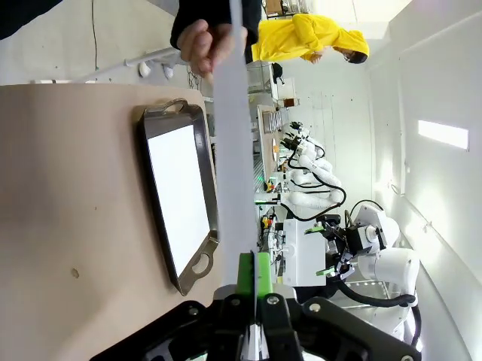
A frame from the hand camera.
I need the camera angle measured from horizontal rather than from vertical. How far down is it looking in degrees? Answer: 15
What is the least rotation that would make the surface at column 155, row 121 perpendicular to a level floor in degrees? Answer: 85
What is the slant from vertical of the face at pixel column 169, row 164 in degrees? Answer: 89
